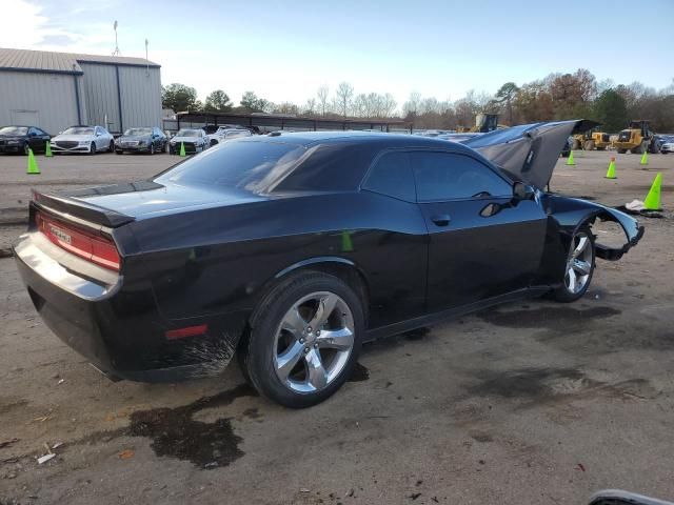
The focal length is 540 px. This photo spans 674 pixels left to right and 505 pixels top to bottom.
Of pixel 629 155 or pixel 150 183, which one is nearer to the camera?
pixel 150 183

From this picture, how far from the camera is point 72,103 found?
1405 inches

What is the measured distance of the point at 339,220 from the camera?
10.2 feet

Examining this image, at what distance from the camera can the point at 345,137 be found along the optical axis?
3.66 metres

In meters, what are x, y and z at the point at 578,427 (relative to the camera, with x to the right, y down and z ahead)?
(1.34, 0.97, 2.98)

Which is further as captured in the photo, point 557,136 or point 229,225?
point 557,136

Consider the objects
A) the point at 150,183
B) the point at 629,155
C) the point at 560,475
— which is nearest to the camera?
the point at 560,475

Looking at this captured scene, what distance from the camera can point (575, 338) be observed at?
4.27 m

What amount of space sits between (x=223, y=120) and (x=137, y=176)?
1657 inches

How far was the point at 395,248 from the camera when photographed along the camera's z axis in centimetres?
336

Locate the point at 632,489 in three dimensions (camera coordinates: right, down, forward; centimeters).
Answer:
(136, 109, 246)

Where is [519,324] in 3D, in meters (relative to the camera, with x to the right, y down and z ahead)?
(1.56, 0.61, 4.56)

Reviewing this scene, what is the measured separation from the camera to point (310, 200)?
10.1 ft

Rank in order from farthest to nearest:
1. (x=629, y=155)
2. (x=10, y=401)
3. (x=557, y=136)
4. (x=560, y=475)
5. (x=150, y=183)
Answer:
(x=629, y=155) > (x=557, y=136) > (x=150, y=183) > (x=10, y=401) > (x=560, y=475)

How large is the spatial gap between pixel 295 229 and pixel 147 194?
3.18 ft

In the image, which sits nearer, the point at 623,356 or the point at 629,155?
the point at 623,356

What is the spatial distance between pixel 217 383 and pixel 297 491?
1.16 metres

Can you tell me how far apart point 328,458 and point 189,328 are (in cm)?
94

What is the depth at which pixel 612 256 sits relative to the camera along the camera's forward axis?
5.54 m

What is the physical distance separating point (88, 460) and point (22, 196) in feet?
30.9

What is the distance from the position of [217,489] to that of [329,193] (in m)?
1.70

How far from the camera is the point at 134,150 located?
25891mm

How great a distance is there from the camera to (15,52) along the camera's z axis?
3850cm
